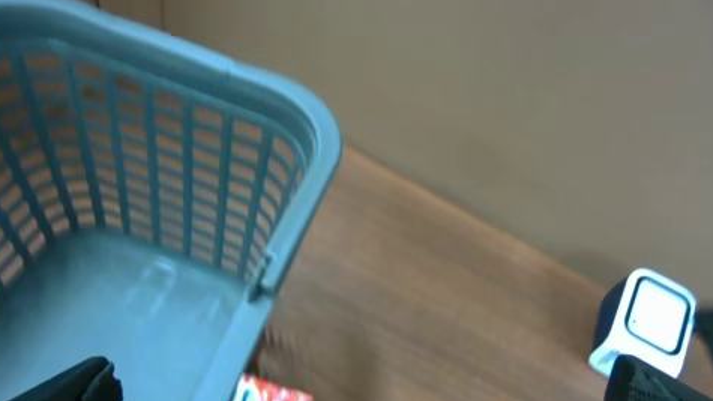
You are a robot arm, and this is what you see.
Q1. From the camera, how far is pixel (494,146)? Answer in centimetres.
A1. 65.2 cm

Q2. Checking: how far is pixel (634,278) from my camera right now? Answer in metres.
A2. 0.593 m

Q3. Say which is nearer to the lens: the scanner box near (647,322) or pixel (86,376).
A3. pixel (86,376)

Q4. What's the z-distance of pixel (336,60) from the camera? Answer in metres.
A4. 0.682 m

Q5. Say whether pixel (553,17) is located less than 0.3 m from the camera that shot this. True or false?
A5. false

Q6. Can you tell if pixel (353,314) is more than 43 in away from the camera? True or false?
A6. false

